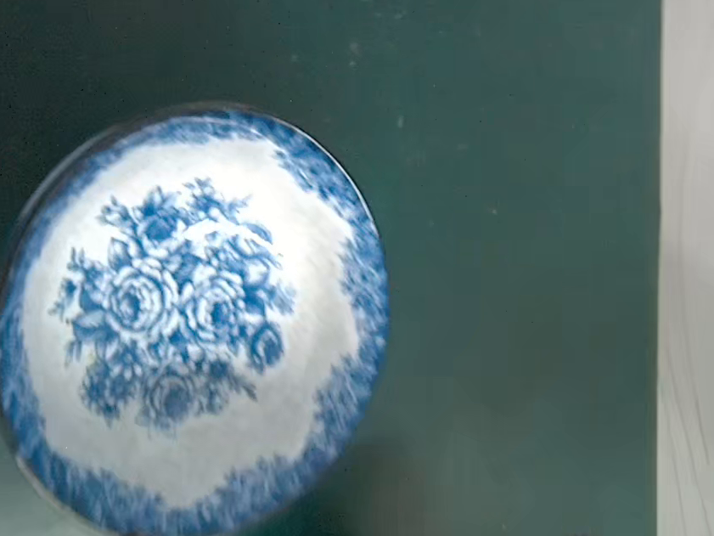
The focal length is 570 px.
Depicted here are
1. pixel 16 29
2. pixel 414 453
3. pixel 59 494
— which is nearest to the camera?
pixel 59 494

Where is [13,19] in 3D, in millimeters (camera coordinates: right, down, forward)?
(-111, -76, 183)

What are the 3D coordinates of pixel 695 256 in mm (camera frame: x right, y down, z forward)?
(272, -10, 453)

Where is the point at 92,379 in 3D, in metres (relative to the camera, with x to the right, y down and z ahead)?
(-0.072, 0.028, 0.158)

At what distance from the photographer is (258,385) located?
18.7cm

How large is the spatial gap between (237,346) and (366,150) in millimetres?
120

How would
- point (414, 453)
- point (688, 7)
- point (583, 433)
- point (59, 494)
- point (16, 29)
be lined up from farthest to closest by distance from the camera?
point (688, 7) > point (583, 433) > point (414, 453) > point (16, 29) > point (59, 494)

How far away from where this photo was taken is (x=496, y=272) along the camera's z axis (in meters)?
0.32

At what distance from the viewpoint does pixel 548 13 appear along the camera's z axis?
0.33 metres

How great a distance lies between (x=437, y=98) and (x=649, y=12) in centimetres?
22.5

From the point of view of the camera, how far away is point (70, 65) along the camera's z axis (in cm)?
19.4

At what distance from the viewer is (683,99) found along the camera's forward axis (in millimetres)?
441

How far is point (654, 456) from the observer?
44.4 cm

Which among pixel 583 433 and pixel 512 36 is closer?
pixel 512 36

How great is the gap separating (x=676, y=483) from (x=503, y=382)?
269 mm

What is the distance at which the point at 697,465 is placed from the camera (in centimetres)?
47.5

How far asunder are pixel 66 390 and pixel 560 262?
0.956 ft

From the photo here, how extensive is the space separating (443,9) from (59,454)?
0.25m

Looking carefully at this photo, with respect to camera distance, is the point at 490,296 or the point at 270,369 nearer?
the point at 270,369

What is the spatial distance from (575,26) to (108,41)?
10.91 inches

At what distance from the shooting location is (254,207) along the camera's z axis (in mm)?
179

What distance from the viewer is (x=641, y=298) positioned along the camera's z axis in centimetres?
41.9

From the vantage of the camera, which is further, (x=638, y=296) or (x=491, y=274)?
(x=638, y=296)
